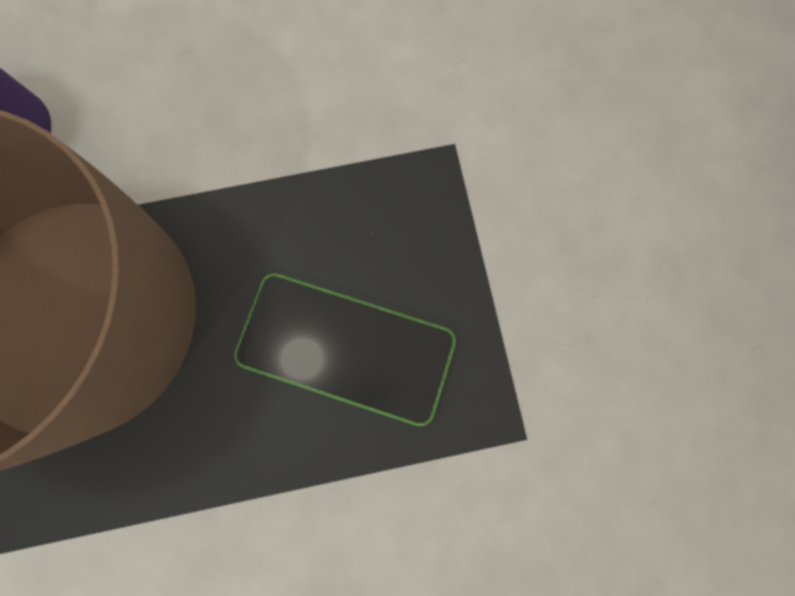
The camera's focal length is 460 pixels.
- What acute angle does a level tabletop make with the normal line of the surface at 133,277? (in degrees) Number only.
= 2
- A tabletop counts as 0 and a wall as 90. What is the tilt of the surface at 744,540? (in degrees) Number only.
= 0
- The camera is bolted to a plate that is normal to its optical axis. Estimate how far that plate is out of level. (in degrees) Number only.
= 10
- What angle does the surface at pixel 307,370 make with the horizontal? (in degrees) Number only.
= 0
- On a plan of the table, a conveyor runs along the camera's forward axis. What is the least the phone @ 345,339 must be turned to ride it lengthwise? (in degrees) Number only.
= 73
